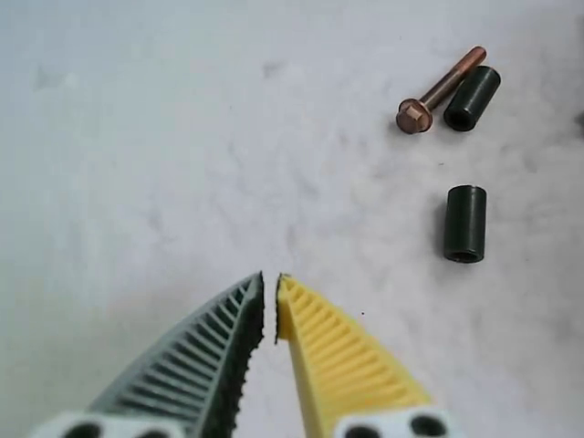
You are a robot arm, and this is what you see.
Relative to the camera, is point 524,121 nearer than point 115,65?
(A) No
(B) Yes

B

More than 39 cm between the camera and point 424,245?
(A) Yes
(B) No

B

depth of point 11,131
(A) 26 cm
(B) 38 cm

A

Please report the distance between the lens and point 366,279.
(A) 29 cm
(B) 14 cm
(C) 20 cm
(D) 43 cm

C

